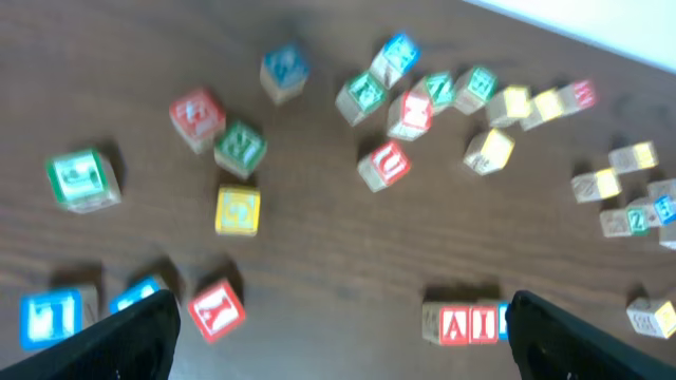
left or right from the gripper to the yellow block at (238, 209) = left
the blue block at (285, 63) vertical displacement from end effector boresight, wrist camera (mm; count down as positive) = -41
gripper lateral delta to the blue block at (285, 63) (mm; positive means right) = -46
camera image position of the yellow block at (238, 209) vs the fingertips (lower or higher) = higher
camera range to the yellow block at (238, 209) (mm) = 253
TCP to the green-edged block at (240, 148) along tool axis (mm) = 178
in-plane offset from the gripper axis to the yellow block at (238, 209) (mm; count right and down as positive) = -75, 52
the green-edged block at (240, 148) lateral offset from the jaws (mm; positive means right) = -76
